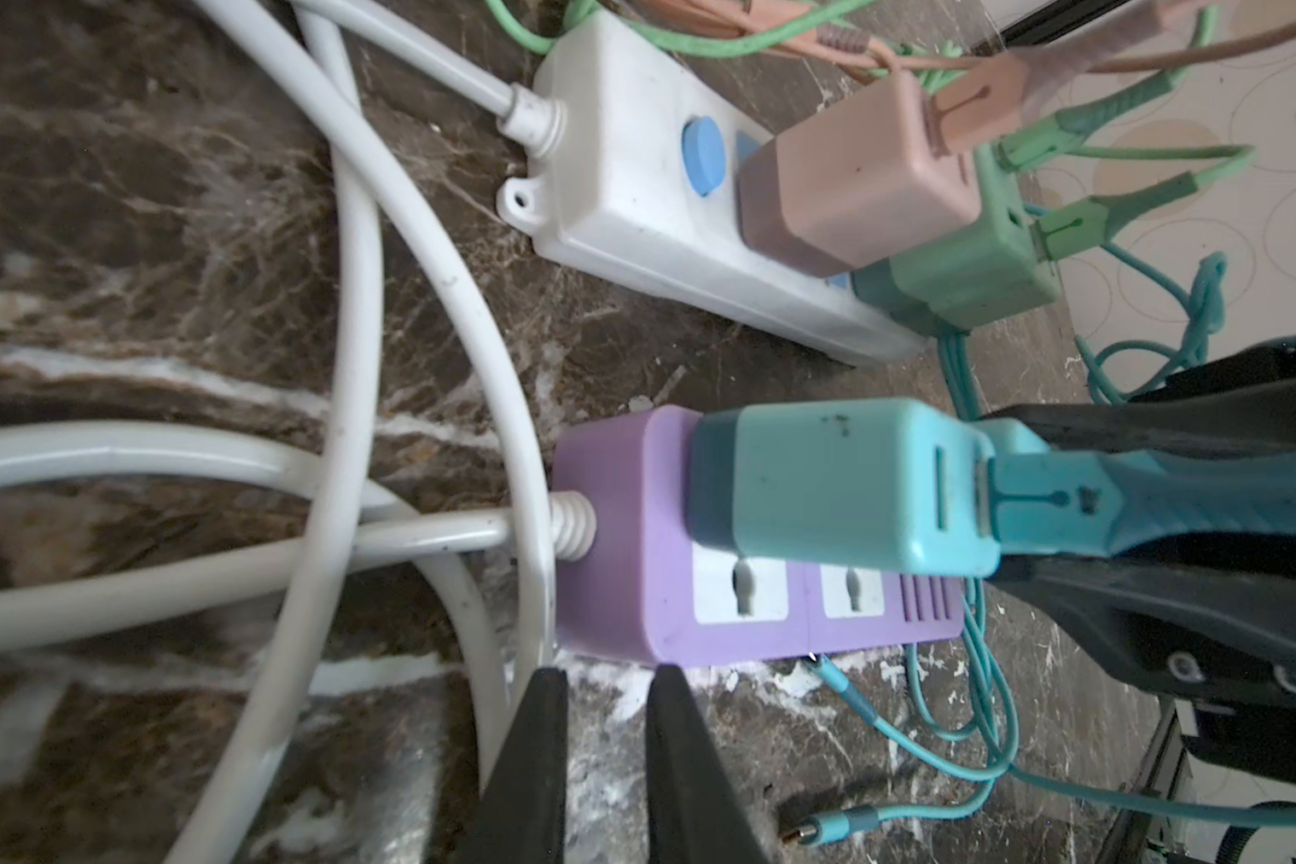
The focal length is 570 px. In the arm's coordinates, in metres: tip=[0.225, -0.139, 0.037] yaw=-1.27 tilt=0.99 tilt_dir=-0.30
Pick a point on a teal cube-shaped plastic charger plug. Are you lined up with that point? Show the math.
Teal cube-shaped plastic charger plug: pixel (836, 479)
Going straight down, the gripper lands at: (514, 684)
Error right in the image ≈ 0.025 m
Error up in the image ≈ 0.033 m
Image right, in the arm's axes = (cos(yaw), sin(yaw)) = (cos(-1.27), sin(-1.27)) = (0.296, -0.955)
Image up, in the arm's axes = (-sin(yaw), cos(yaw)) = (0.955, 0.296)
Move = error right · image right + error up · image up = 0.025 · (0.296, -0.955) + 0.033 · (0.955, 0.296) = (0.039, -0.014) m
Target = tip + move = (0.225, -0.139) + (0.039, -0.014) = (0.264, -0.153) m
Distance to move = √(0.039² + (-0.014)²) = 0.041 m
Lined up (within 0.02 m)? 0.041 ≥ 0.02, so no
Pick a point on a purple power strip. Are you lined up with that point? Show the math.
Purple power strip: pixel (648, 597)
Going straight down, the gripper lands at: (514, 684)
Error right in the image ≈ 0.012 m
Error up in the image ≈ 0.015 m
Image right, in the arm's axes = (cos(yaw), sin(yaw)) = (cos(-1.27), sin(-1.27)) = (0.296, -0.955)
Image up, in the arm's axes = (-sin(yaw), cos(yaw)) = (0.955, 0.296)
Move = error right · image right + error up · image up = 0.012 · (0.296, -0.955) + 0.015 · (0.955, 0.296) = (0.018, -0.007) m
Target = tip + move = (0.225, -0.139) + (0.018, -0.007) = (0.243, -0.146) m
Distance to move = √(0.018² + (-0.007)²) = 0.019 m
Lined up (within 0.02 m)? 0.019 < 0.02, so yes
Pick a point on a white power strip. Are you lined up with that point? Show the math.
White power strip: pixel (608, 206)
Going straight down, the gripper lands at: (514, 684)
Error right in the image ≈ 0.005 m
Error up in the image ≈ 0.091 m
Image right, in the arm's axes = (cos(yaw), sin(yaw)) = (cos(-1.27), sin(-1.27)) = (0.296, -0.955)
Image up, in the arm's axes = (-sin(yaw), cos(yaw)) = (0.955, 0.296)
Move = error right · image right + error up · image up = 0.005 · (0.296, -0.955) + 0.091 · (0.955, 0.296) = (0.088, 0.022) m
Target = tip + move = (0.225, -0.139) + (0.088, 0.022) = (0.313, -0.117) m
Distance to move = √(0.088² + 0.022²) = 0.091 m
Lined up (within 0.02 m)? 0.091 ≥ 0.02, so no
